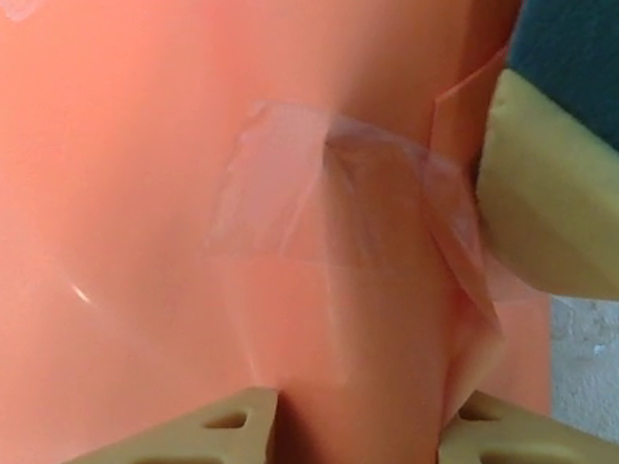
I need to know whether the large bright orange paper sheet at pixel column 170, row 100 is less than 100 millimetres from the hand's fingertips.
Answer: yep
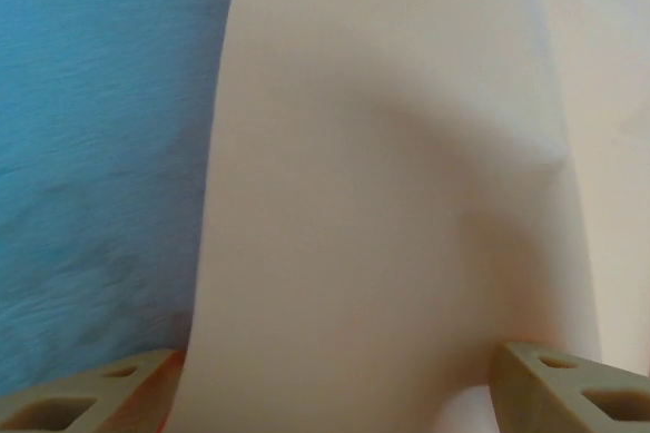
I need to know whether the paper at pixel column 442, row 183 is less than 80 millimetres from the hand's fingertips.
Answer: yep
